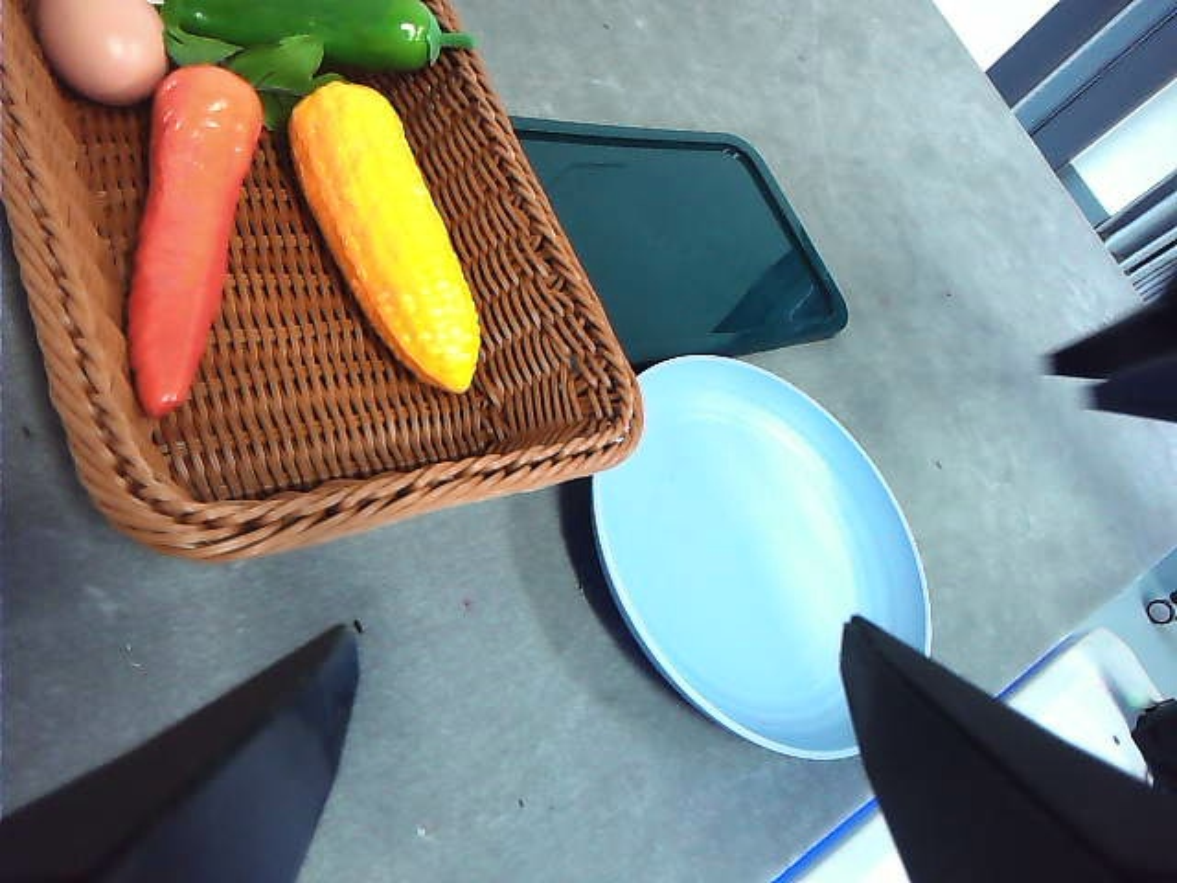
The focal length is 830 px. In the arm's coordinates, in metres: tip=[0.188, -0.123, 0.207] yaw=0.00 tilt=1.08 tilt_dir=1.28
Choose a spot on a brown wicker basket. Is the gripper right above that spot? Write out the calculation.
Brown wicker basket: pixel (308, 440)
Going straight down, the gripper lands at: (316, 872)
Offset right in the image ≈ -0.037 m
Offset up in the image ≈ 0.140 m
Image right, in the arm's axes = (cos(yaw), sin(yaw)) = (cos(0.00), sin(0.00)) = (1.000, 0.000)
Image up, in the arm's axes = (-sin(yaw), cos(yaw)) = (0.000, 1.000)
Move = offset right · image right + offset up · image up = -0.037 · (1.000, 0.000) + 0.140 · (0.000, 1.000) = (-0.037, 0.140) m
Target = tip + move = (0.188, -0.123) + (-0.037, 0.140) = (0.151, 0.017) m
Distance to move = √((-0.037)² + 0.140²) = 0.145 m
Lined up (within 0.02 m)? 0.145 ≥ 0.02, so no
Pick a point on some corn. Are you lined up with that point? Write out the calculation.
Corn: pixel (381, 225)
Going straight down, the gripper lands at: (316, 872)
Offset right in the image ≈ -0.034 m (measured parallel to the ground, though from here the point appears right of the landing spot)
Offset up in the image ≈ 0.211 m
Image right, in the arm's axes = (cos(yaw), sin(yaw)) = (cos(0.00), sin(0.00)) = (1.000, 0.000)
Image up, in the arm's axes = (-sin(yaw), cos(yaw)) = (0.000, 1.000)
Move = offset right · image right + offset up · image up = -0.034 · (1.000, 0.000) + 0.211 · (0.000, 1.000) = (-0.034, 0.211) m
Target = tip + move = (0.188, -0.123) + (-0.034, 0.211) = (0.154, 0.088) m
Distance to move = √((-0.034)² + 0.211²) = 0.214 m
Lined up (within 0.02 m)? 0.214 ≥ 0.02, so no
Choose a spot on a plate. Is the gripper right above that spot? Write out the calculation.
Plate: pixel (749, 525)
Going straight down, the gripper lands at: (316, 872)
Offset right in the image ≈ 0.183 m
Offset up in the image ≈ 0.175 m
Image right, in the arm's axes = (cos(yaw), sin(yaw)) = (cos(0.00), sin(0.00)) = (1.000, 0.000)
Image up, in the arm's axes = (-sin(yaw), cos(yaw)) = (0.000, 1.000)
Move = offset right · image right + offset up · image up = 0.183 · (1.000, 0.000) + 0.175 · (0.000, 1.000) = (0.183, 0.175) m
Target = tip + move = (0.188, -0.123) + (0.183, 0.175) = (0.371, 0.052) m
Distance to move = √(0.183² + 0.175²) = 0.253 m
Lined up (within 0.02 m)? 0.253 ≥ 0.02, so no
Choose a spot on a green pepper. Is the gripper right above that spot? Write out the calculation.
Green pepper: pixel (377, 35)
Going straight down, the gripper lands at: (316, 872)
Offset right in the image ≈ -0.056 m (measured parallel to the ground, though from here the point appears right of the landing spot)
Offset up in the image ≈ 0.312 m
Image right, in the arm's axes = (cos(yaw), sin(yaw)) = (cos(0.00), sin(0.00)) = (1.000, 0.000)
Image up, in the arm's axes = (-sin(yaw), cos(yaw)) = (0.000, 1.000)
Move = offset right · image right + offset up · image up = -0.056 · (1.000, 0.000) + 0.312 · (0.000, 1.000) = (-0.056, 0.312) m
Target = tip + move = (0.188, -0.123) + (-0.056, 0.312) = (0.132, 0.189) m
Distance to move = √((-0.056)² + 0.312²) = 0.317 m
Lined up (within 0.02 m)? 0.317 ≥ 0.02, so no
